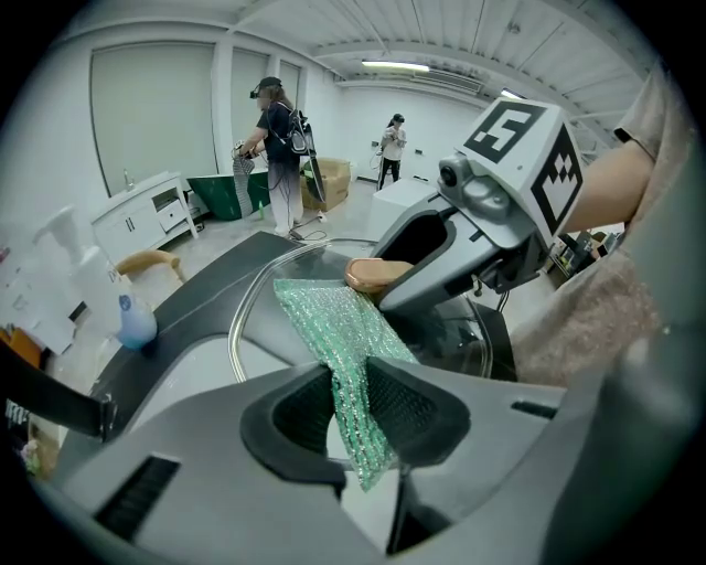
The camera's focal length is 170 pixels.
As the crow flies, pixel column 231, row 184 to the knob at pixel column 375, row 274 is 2278 mm.
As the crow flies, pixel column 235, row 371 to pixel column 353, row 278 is 144 mm.
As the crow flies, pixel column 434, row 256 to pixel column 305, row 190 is 2553 mm.
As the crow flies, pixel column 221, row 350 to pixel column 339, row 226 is 2020 mm.
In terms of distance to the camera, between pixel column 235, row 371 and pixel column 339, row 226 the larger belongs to pixel column 339, row 226.
